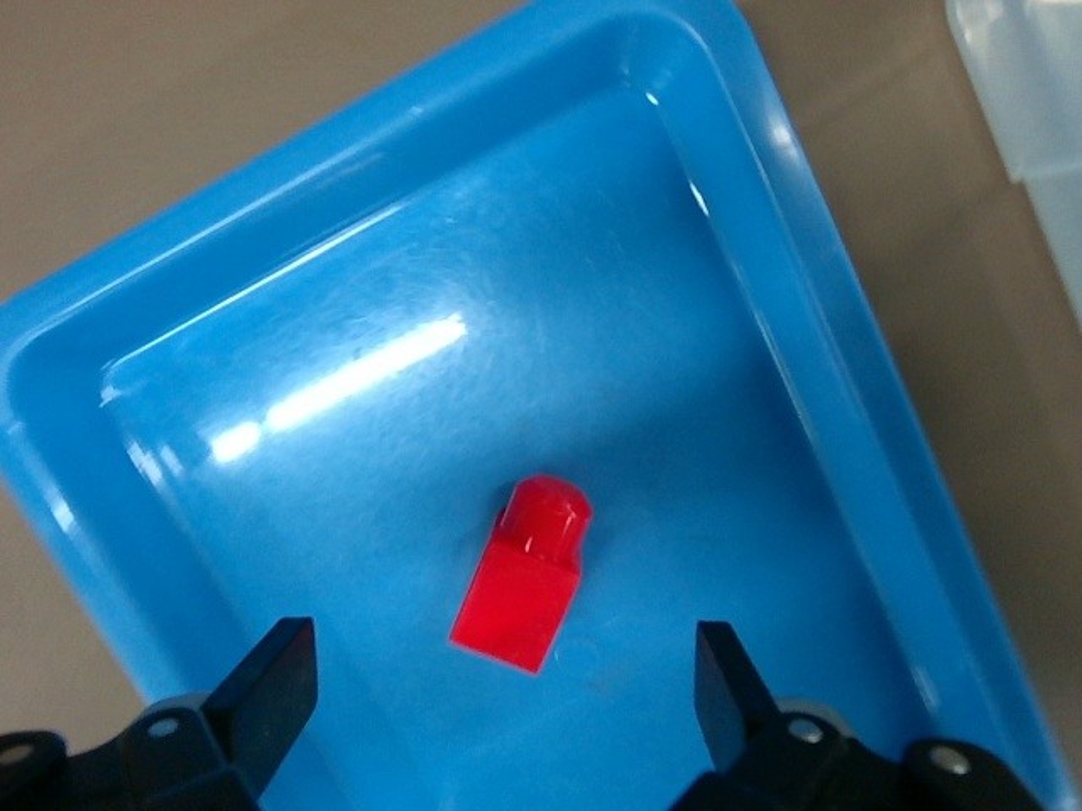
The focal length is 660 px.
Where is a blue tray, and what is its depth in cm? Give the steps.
Pixel: (812, 389)
Opposite edges: (143, 688), (895, 366)
Size in the image = √((895 - 143)² + (688 - 366)²) = 818 px
Actual size ≈ 26.5 cm
Depth = focal length · actual size / size in the image = 660 · 26.5 / 818 = 21.4 cm
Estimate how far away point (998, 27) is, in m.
0.191
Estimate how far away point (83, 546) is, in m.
0.213
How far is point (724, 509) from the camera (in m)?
0.234
